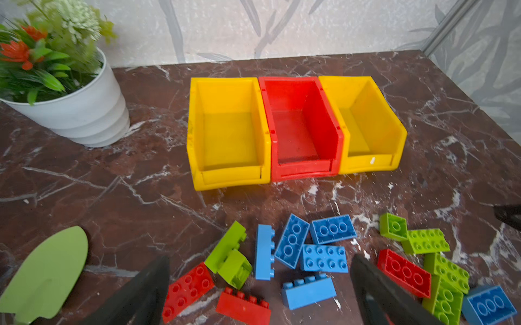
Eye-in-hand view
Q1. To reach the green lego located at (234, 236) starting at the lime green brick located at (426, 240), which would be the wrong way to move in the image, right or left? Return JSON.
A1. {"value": "right"}

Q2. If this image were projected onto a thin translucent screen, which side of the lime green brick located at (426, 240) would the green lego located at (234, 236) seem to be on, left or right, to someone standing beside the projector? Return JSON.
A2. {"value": "left"}

